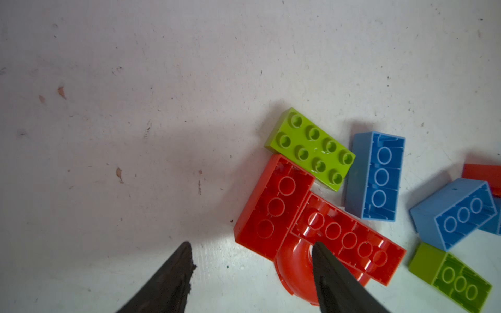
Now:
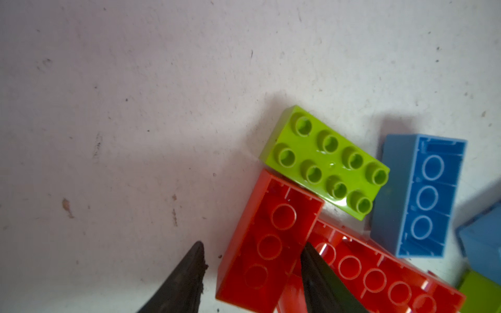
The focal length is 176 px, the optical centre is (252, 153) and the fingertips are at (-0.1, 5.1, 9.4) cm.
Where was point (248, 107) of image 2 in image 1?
[257, 109]
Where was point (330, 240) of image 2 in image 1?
[319, 209]
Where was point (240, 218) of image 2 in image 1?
[254, 186]
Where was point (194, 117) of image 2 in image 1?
[219, 113]
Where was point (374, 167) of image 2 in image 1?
[344, 152]
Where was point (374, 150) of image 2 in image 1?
[346, 145]
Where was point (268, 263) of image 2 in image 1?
[274, 219]
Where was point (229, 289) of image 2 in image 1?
[244, 236]
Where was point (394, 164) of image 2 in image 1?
[359, 154]
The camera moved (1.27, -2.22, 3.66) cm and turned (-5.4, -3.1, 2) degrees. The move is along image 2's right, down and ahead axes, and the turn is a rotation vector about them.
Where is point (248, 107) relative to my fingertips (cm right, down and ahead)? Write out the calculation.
Same point in image 1: (257, 109)
Lens distortion: small
Without the rotation = (257, 109) rotated by (5.4, 3.1, -2) degrees = (265, 90)
Shift in x = 265 - 248 = 17 px
Pixels from centre = 265 - 252 = 13 px
Depth = (focal length * move right - pixels from centre * move ahead) / shift = (176 * 1.27 - 13 * 3.66) / 17 = (223.52 - 47.58) / 17 = 175.94 / 17 = 10.3 cm
Right of the camera ≈ -0.2 cm
Down from the camera ≈ -2.5 cm
From the fingertips = (right, down, depth) - fingertips = (-0.2, -2.5, 10.3) - (-0.1, 5.1, 9.4) = (-0.1, -7.6, 0.9) cm
Between the fingers? no
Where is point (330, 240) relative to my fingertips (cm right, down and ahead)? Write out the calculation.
Same point in image 1: (319, 209)
Lens distortion: small
Without the rotation = (319, 209) rotated by (5.4, 3.1, -2) degrees = (330, 190)
Shift in y = 190 - 240 = -50 px
Pixels from centre = 190 - 153 = 37 px
Depth = (focal length * move down - pixels from centre * move ahead) / shift = (176 * (-2.22) - 37 * 3.66) / (-50) = (-390.72 - 135.42) / (-50) = -526.14 / (-50) = 10.5 cm
Right of the camera ≈ 4.7 cm
Down from the camera ≈ 4.8 cm
From the fingertips = (right, down, depth) - fingertips = (4.7, 4.8, 10.5) - (-0.1, 5.1, 9.4) = (4.8, -0.3, 1.1) cm
Between the fingers? maybe
